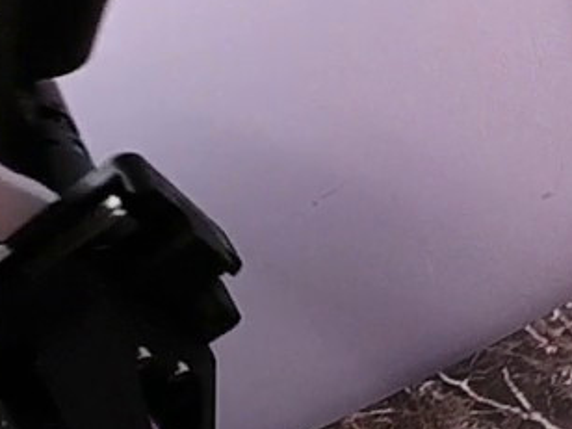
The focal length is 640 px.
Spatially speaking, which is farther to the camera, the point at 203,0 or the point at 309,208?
the point at 309,208

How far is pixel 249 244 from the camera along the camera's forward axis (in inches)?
24.95

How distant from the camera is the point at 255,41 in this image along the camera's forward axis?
606 millimetres

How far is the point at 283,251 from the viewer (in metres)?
0.645

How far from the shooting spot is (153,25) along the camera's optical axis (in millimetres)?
576

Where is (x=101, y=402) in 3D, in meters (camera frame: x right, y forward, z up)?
(-0.041, 0.134, -0.042)

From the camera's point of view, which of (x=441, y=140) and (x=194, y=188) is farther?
(x=441, y=140)

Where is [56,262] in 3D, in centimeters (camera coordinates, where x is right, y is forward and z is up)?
(-5.4, 14.4, -1.1)

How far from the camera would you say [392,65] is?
2.134ft

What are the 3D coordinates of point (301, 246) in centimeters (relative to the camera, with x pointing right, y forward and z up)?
(1.6, 65.1, -3.2)

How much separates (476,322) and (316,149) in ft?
0.943

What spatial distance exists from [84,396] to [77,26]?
0.349 ft

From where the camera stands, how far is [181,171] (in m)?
0.603

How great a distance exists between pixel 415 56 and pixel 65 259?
574 mm

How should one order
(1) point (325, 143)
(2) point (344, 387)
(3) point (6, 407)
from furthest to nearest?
(2) point (344, 387)
(1) point (325, 143)
(3) point (6, 407)

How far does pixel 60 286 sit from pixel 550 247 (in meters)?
0.713

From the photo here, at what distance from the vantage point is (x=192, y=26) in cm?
58.6

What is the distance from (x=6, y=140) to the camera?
17.9 cm

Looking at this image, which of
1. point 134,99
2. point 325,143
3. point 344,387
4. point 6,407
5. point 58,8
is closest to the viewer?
point 6,407

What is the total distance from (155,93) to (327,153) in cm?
18.2

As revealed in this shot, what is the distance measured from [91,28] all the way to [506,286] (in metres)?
0.655

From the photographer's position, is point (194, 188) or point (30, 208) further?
point (194, 188)

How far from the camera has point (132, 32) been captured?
571mm
